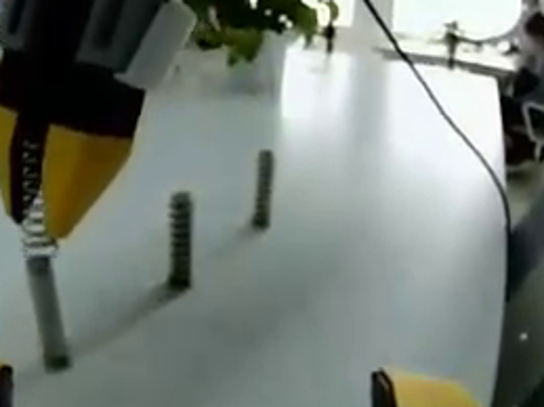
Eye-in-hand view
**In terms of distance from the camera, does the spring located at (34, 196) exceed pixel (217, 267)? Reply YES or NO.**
NO

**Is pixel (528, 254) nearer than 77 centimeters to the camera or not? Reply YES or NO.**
YES

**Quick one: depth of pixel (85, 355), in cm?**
About 19.7 centimeters

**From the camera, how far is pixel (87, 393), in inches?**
About 6.9 inches

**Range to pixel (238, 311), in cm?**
About 24.8 centimeters

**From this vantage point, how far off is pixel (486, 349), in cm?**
About 22.3 centimeters

